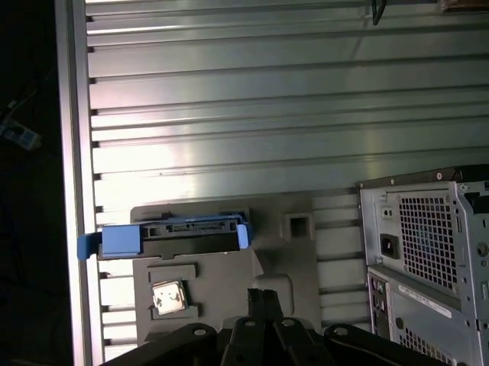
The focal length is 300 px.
Query: If the camera panned right, would the small silvery chip at (x=169, y=296)'s distance from the centre of the view grow?
Result: Yes.
Query: Hit the small silvery chip at (x=169, y=296) sideways toward the nearest side edge of the frame. Which way is that, right or left?
Result: Left.
Query: If the image were mirrored left to right before planning, on which side, left or right, would the grey power-supply box at (x=425, y=220) appear?
Result: Left.
Query: Which side of the grey power-supply box at (x=425, y=220) do I nudge, right or left, so it ends up closer to the middle of the image?
Result: Right.
